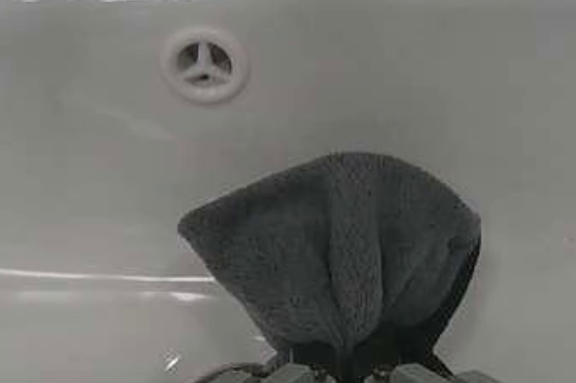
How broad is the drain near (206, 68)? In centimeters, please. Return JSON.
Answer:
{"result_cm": 2.7}
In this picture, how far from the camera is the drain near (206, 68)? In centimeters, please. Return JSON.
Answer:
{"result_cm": 21.0}
